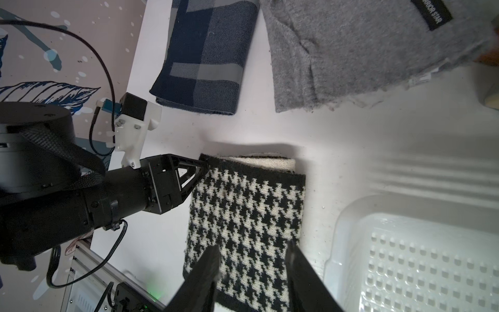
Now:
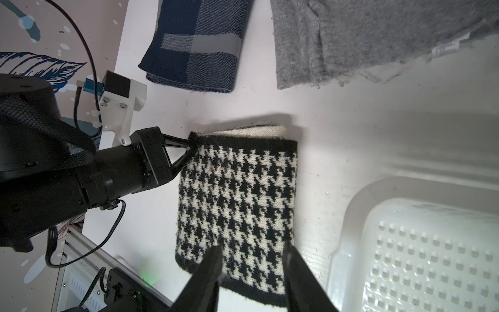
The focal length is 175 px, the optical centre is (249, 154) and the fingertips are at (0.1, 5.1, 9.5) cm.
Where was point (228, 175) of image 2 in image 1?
[240, 201]
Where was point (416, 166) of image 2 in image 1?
[401, 181]
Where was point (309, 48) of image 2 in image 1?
[302, 79]
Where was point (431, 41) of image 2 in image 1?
[405, 75]
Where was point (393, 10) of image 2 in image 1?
[372, 48]
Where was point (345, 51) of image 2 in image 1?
[333, 83]
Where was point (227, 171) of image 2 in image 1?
[238, 197]
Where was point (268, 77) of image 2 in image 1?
[267, 102]
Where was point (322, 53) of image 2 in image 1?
[313, 84]
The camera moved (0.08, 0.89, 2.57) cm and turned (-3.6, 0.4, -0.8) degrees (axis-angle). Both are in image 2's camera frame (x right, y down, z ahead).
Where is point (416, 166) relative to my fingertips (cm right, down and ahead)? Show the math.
In image 1: (401, 181)
Lens distortion: small
Corrected for the turn = (401, 181) rotated by (3.6, -0.4, 0.8) degrees = (397, 172)
Disparity in x = 397 - 416 = -19 px
Pixels from centre = 397 - 249 = 148 px
Depth = (focal length * move right - pixels from centre * move ahead) / disparity = (175 * 0.08 - 148 * 2.57) / (-19) = (14 - 380.36) / (-19) = -366.36 / (-19) = 19.3 cm
Right of the camera = (x - centre x) * depth / focal length = (416 - 249) * 19.3 / 175 = 18.4 cm
Down from the camera = (y - centre y) * depth / focal length = (166 - 154) * 19.3 / 175 = 1.3 cm
From the fingertips = (right, down, depth) - fingertips = (18.4, 1.3, 19.3) - (0.1, 5.1, 9.5) = (18.3, -3.8, 9.8) cm
Between the fingers? no
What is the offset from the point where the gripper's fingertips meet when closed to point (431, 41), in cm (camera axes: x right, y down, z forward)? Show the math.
In image 1: (405, 75)
Lens distortion: small
Corrected for the turn = (405, 75) rotated by (3.6, -0.4, 0.8) degrees = (409, 64)
Disparity in y = 64 - 41 = 23 px
Pixels from centre = 64 - 154 = -90 px
Depth = (focal length * move down - pixels from centre * move ahead) / disparity = (175 * 0.89 - (-90) * 2.57) / 23 = (155.75 - (-231.3)) / 23 = 387.05 / 23 = 16.8 cm
Right of the camera ≈ 17.5 cm
Down from the camera ≈ -10.1 cm
From the fingertips = (right, down, depth) - fingertips = (17.5, -10.1, 16.8) - (0.1, 5.1, 9.5) = (17.4, -15.2, 7.3) cm
Between the fingers? no
